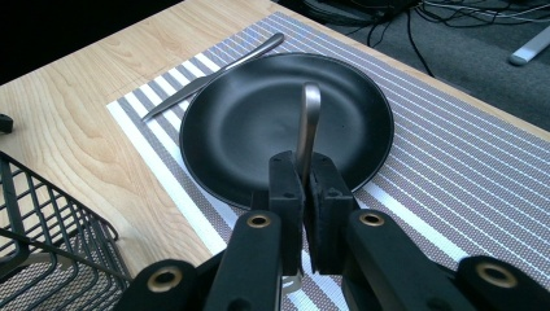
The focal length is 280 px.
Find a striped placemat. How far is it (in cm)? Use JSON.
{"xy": [459, 185], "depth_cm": 25.0}
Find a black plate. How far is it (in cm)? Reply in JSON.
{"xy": [241, 119], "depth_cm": 31.2}
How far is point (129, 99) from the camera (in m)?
0.37
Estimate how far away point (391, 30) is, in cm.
147.6
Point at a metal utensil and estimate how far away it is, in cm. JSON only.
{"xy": [170, 100], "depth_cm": 35.1}
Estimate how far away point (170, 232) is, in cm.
25.5
